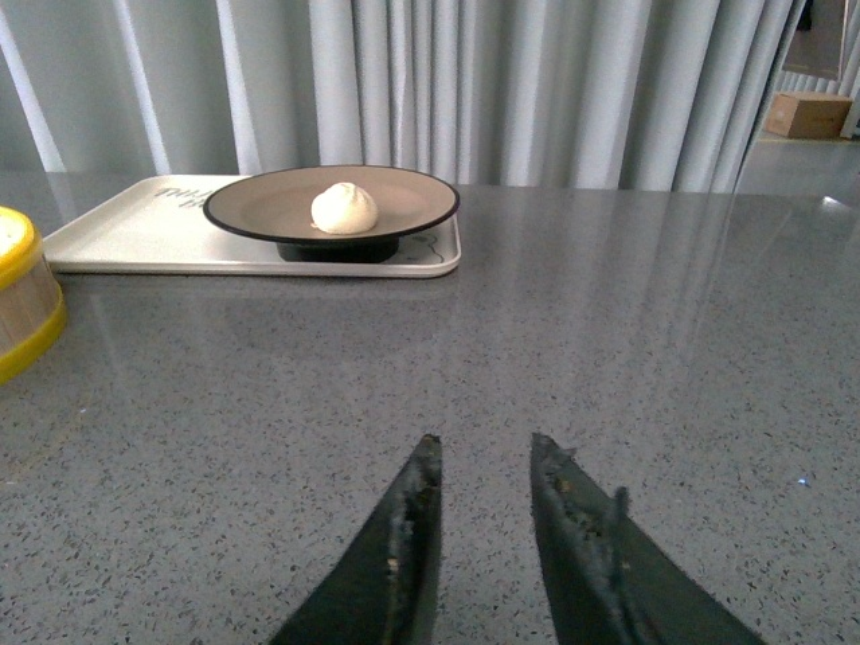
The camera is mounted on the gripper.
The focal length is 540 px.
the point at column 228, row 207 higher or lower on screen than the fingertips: higher
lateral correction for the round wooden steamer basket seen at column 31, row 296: left
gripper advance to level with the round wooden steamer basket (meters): 0.23
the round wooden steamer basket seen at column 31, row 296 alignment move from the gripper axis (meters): 0.27 to the left; 0.09 down
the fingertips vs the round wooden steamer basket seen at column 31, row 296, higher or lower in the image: lower
